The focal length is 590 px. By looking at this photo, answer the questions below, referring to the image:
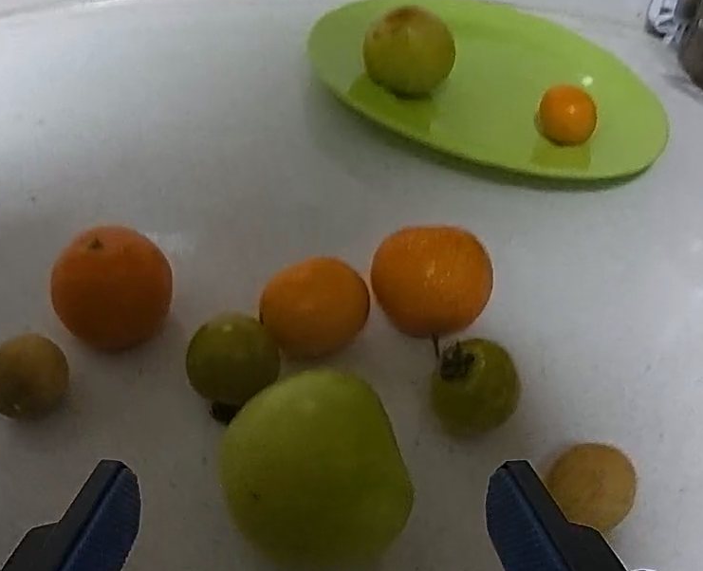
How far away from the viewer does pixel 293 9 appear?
39.7cm

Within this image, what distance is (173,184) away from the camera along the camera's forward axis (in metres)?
0.247

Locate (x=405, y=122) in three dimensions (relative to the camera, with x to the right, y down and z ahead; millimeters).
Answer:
(26, -77, 268)

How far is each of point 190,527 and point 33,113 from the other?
25.1cm

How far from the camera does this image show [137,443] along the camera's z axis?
0.537 ft

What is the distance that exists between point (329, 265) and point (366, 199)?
75 millimetres

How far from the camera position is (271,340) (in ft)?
0.558

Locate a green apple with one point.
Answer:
(317,469)

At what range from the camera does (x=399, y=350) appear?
19.8 cm

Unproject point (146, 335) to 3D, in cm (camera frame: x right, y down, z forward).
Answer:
(-6.7, 1.6, 18.2)

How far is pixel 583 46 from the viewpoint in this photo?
0.366 meters

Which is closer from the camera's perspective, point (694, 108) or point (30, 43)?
point (30, 43)

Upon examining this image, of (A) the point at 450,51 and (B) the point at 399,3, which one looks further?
(B) the point at 399,3

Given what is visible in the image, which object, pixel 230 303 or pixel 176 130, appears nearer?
pixel 230 303

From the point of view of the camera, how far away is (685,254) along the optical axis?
0.830ft

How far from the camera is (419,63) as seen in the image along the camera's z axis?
280 mm

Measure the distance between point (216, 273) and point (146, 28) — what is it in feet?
0.812

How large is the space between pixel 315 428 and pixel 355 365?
0.067 m
